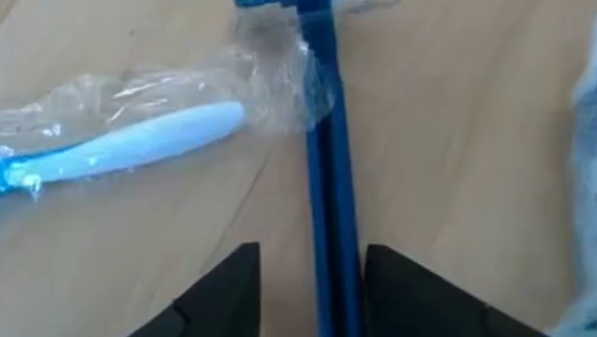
What distance is pixel 585,63 from the camera at? 13.2 cm
Give the depth of pixel 239,146 relative to the camera. 12.5 cm
What's the camera's distance to pixel 394,126? 12.6 cm
